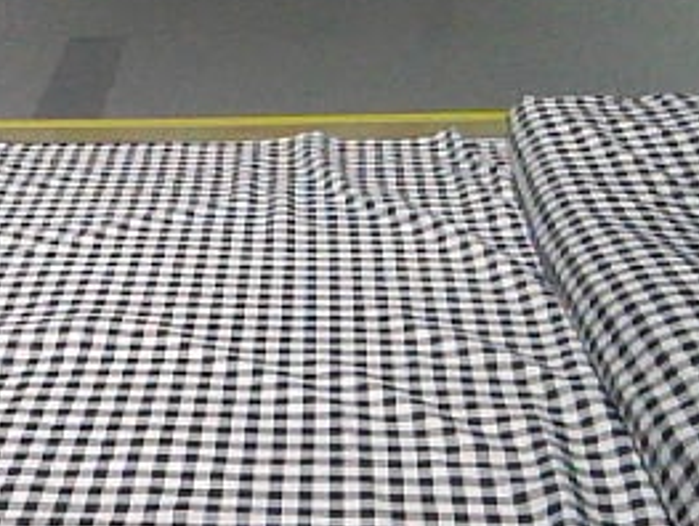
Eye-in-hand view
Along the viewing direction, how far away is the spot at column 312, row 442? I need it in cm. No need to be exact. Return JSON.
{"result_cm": 94}
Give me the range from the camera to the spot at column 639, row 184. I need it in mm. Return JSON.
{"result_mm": 1224}
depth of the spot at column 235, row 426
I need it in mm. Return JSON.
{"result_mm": 959}
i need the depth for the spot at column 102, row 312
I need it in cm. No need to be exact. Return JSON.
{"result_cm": 112}
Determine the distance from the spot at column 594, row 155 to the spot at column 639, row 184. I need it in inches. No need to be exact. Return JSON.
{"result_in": 3}
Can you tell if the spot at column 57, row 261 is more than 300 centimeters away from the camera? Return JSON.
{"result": false}
